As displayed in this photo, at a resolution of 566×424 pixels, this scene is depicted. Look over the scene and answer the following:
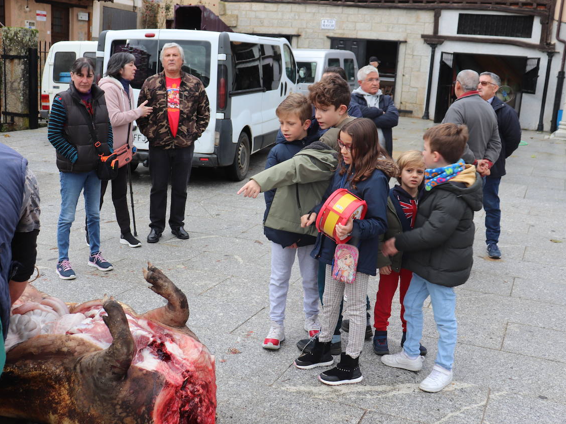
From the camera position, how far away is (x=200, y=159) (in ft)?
28.4

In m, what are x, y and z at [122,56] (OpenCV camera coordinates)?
(-1.59, -1.54, 6.02)

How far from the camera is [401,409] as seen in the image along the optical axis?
11.3 feet

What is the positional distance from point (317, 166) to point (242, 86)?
5701mm

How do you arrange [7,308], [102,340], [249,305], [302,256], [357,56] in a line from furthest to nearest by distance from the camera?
[357,56], [249,305], [302,256], [102,340], [7,308]

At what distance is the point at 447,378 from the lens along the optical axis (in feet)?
12.1

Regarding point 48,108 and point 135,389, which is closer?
point 135,389

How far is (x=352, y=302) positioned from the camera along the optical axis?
12.1 ft

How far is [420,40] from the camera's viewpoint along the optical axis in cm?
2082

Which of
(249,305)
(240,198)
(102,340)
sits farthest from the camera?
(240,198)

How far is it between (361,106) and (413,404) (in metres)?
3.82

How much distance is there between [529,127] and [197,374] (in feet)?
63.2

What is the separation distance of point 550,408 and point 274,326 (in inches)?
68.2

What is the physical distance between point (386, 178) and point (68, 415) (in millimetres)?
2153

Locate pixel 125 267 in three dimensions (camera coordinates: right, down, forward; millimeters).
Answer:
(-1450, 509, 5590)

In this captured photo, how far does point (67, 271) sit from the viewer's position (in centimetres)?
518

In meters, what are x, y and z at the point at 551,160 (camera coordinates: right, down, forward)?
(5.86, -1.13, 13.45)

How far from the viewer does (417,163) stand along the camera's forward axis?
386 centimetres

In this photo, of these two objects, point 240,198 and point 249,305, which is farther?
point 240,198

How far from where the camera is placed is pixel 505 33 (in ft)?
65.4

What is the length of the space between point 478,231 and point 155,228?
3.80 metres

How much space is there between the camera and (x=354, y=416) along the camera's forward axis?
332cm

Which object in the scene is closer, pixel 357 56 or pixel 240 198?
pixel 240 198
